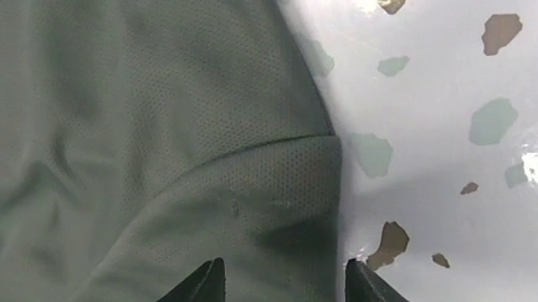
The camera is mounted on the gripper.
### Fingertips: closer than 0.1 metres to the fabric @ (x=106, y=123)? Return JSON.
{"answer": true}

